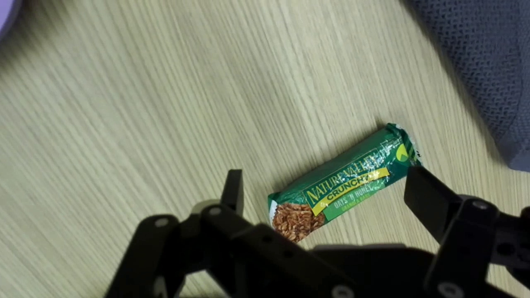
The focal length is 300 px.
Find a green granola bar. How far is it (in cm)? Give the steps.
Location: (338, 181)
Edges: (328, 160), (355, 205)
Span in pixels = sqrt((355 - 328)^2 + (205 - 160)^2) = 52 px
Actual span ≈ 4.1 cm
Depth = focal length * actual span / span in pixels = 300 * 4.1 / 52 = 23.7 cm
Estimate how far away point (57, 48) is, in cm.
19.3
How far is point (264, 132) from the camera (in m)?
0.234
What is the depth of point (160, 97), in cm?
21.3
